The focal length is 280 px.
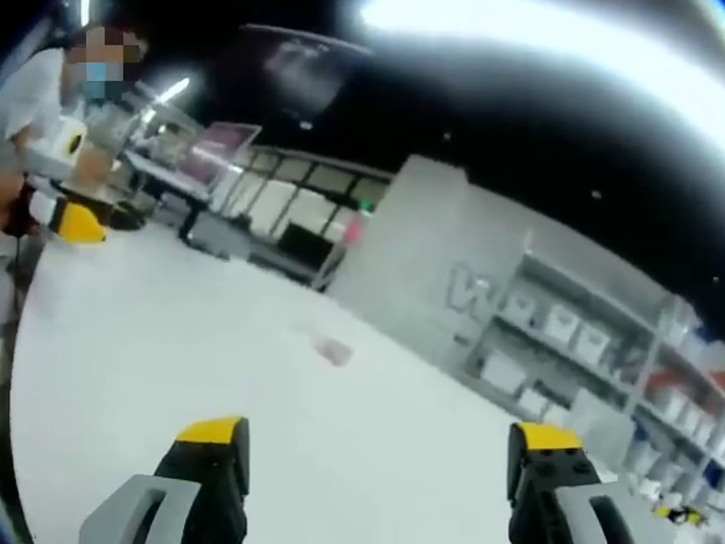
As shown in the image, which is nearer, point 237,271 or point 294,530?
point 294,530

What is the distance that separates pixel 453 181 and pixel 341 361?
3940mm

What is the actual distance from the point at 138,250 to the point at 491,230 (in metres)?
3.804

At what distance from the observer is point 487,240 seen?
3.480 meters

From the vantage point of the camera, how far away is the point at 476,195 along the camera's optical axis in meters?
3.686

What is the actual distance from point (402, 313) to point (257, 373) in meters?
3.439

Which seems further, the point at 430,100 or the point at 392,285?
the point at 392,285

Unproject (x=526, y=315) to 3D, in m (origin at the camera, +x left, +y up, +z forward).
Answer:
(-1.654, -0.409, 2.467)

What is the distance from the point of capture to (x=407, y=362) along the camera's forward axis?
0.883m

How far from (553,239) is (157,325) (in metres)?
4.009

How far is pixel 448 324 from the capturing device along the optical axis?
3389mm

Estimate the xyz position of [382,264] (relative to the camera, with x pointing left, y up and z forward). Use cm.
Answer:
(-27.6, 10.1, 390.0)

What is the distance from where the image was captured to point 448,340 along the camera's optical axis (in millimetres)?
3329

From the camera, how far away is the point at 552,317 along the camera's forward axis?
2148 millimetres

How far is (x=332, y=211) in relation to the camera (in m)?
4.634

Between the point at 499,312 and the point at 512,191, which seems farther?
the point at 512,191

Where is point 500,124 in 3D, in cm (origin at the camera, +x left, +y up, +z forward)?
(-151.5, 169.3, 256.9)

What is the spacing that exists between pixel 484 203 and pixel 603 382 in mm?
2860

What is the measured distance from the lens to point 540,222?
3.242 m

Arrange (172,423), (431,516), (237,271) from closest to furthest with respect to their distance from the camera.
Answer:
(172,423), (431,516), (237,271)

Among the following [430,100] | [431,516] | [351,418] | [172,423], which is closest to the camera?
[172,423]

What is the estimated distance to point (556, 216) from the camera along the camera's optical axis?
3.181m

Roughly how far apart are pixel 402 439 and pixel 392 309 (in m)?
3.408
